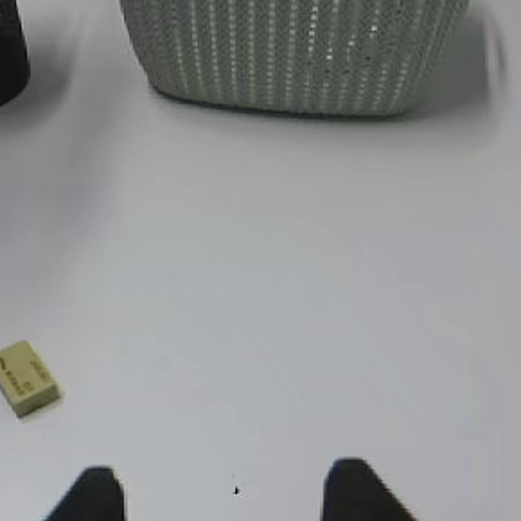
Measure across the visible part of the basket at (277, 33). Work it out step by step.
Real size ≈ 17.3 cm
Edge pixels: (130, 34), (450, 34)
Apparent size = 450 - 130 = 320 px
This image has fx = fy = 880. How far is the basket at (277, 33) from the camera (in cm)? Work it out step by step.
Distance = focal length · real size / apparent size = 880 · 17.3 / 320 = 47.6 cm
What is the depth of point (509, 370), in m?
0.41
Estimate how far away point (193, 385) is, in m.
0.40
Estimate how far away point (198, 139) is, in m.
0.51
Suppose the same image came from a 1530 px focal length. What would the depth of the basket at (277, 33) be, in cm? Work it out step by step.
Distance = focal length · real size / apparent size = 1530 · 17.3 / 320 = 82.7 cm
